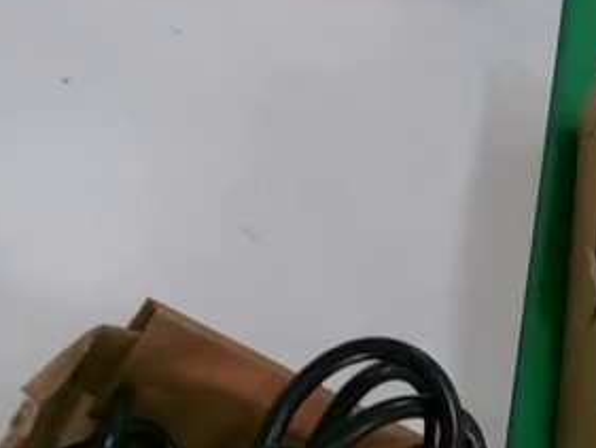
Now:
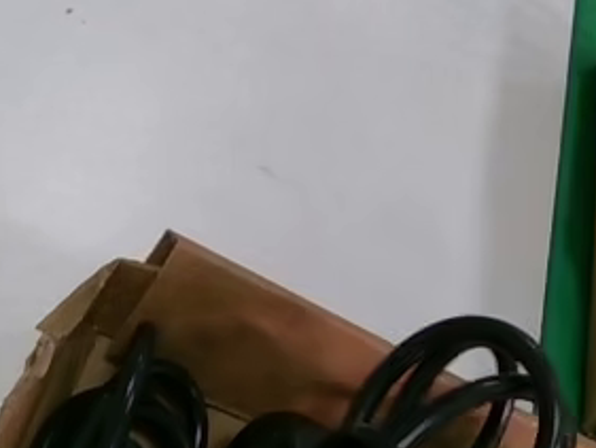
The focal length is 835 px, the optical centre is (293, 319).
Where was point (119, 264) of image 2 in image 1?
[102, 330]
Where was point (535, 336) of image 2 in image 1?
[507, 393]
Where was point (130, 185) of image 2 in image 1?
[118, 246]
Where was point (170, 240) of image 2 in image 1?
[150, 308]
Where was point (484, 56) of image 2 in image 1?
[465, 121]
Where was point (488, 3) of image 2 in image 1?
[470, 69]
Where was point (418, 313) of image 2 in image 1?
hidden
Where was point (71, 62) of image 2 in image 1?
[66, 128]
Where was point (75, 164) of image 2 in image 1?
[66, 225]
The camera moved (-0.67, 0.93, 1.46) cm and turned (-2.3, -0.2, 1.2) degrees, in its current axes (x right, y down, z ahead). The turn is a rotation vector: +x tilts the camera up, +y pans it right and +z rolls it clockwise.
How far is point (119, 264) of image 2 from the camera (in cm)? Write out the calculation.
Same point in image 1: (102, 330)
Lens distortion: small
Without the rotation = (102, 330) rotated by (2.3, 0.2, -1.2) degrees = (105, 300)
Disparity in y = 300 - 264 = 36 px
Pixels from centre = 300 - 319 = -19 px
Depth = (focal length * move down - pixels from centre * move ahead) / disparity = (835 * 0.93 - (-19) * 1.46) / 36 = (776.55 - (-27.74)) / 36 = 804.29 / 36 = 22.3 cm
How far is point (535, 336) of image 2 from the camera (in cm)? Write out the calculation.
Same point in image 1: (507, 393)
Lens distortion: small
Without the rotation = (507, 393) rotated by (2.3, 0.2, -1.2) degrees = (511, 355)
Disparity in x = 511 - 535 = -24 px
Pixels from centre = 511 - 293 = 218 px
Depth = (focal length * move right - pixels from centre * move ahead) / disparity = (835 * (-0.67) - 218 * 1.46) / (-24) = (-559.45 - 318.28) / (-24) = -877.73 / (-24) = 36.6 cm
